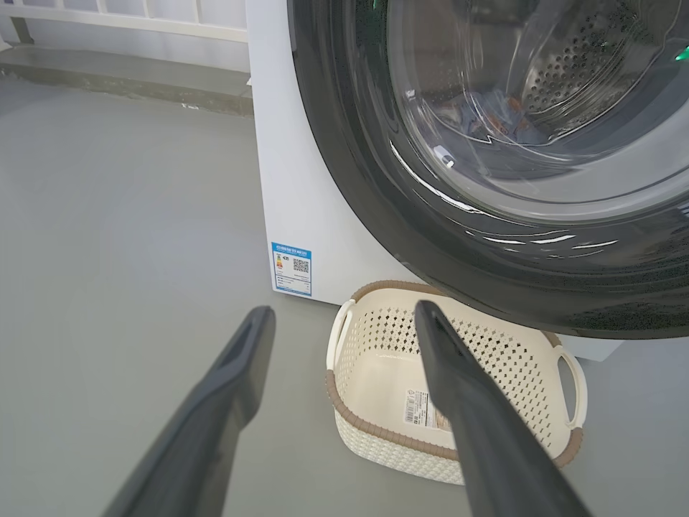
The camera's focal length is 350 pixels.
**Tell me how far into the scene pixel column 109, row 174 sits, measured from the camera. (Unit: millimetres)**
Approximately 880 mm.

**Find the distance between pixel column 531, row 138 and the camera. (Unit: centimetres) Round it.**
About 38 cm.

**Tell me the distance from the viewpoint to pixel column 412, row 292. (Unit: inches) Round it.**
It's 20 in away.

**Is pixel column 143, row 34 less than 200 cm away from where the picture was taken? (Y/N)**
Y

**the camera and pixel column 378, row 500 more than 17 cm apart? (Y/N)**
Y

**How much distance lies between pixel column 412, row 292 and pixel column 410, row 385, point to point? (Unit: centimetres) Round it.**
approx 14 cm

